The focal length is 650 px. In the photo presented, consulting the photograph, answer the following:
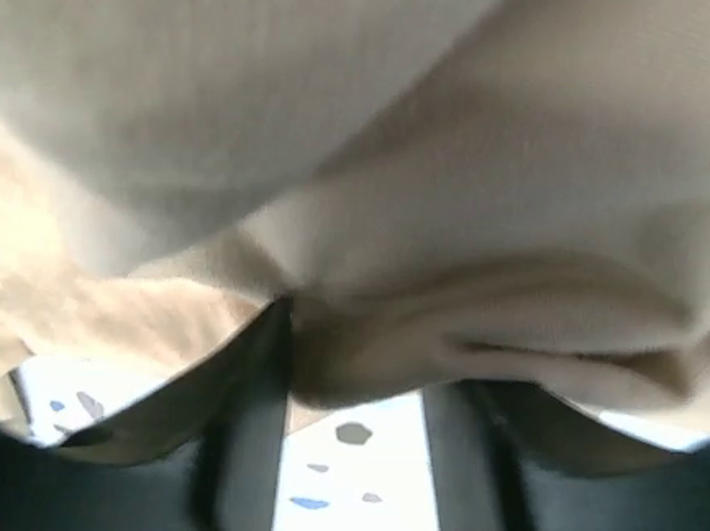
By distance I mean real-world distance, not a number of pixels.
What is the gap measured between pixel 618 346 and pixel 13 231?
15.7cm

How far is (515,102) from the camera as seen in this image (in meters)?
0.105

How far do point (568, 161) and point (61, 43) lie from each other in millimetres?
91

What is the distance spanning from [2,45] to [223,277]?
0.214 feet

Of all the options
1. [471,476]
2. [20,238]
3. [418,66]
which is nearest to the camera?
[471,476]

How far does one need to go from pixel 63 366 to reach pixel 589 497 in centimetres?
22.8

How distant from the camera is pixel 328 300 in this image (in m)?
0.140

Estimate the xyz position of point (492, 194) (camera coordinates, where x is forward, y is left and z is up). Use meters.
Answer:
(0.113, -0.024, 0.013)

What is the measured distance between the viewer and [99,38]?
0.110 metres

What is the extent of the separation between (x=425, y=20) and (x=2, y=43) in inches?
2.99

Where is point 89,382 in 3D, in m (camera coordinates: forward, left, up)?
(0.241, 0.098, -0.043)

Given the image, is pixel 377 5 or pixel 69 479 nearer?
pixel 69 479

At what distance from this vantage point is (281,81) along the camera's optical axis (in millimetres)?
108

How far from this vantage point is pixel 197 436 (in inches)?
2.87

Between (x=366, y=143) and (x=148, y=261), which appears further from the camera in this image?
(x=148, y=261)

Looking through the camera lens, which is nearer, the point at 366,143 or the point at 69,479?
the point at 69,479

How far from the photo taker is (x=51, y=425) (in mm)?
274

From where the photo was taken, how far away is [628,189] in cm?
10.9

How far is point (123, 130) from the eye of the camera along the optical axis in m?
0.121

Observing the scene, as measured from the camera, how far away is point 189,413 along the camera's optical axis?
0.083 meters

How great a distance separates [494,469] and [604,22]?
0.068 meters

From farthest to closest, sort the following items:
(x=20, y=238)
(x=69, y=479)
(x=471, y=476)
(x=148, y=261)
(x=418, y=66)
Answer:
(x=20, y=238) > (x=148, y=261) > (x=418, y=66) > (x=471, y=476) > (x=69, y=479)

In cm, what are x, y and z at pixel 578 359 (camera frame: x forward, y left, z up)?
(12.0, -4.1, -1.7)
